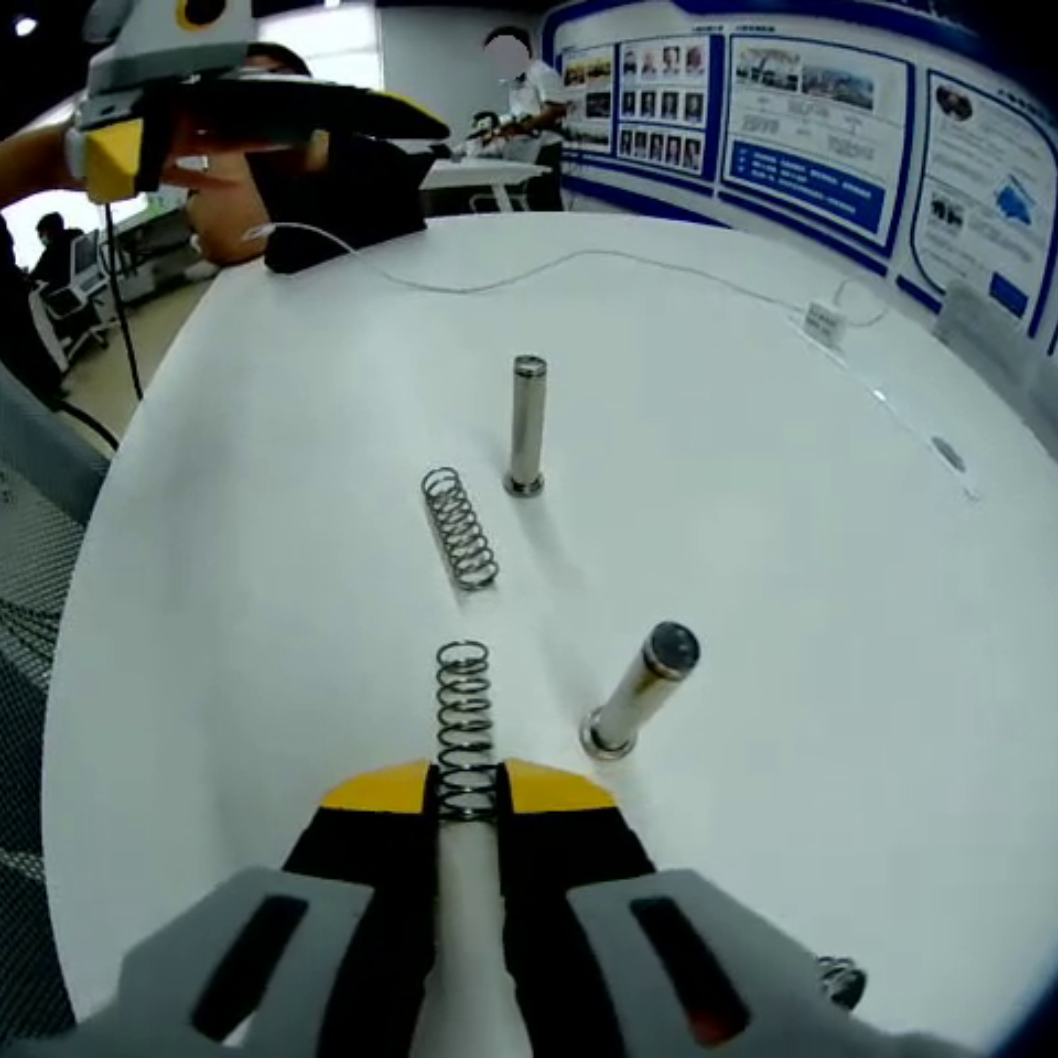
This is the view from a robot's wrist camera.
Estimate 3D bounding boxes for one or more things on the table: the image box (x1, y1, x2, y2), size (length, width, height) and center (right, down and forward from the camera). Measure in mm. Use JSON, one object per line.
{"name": "silver metal pin", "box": [580, 622, 701, 760], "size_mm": [13, 11, 59], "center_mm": [25, 42, 105]}

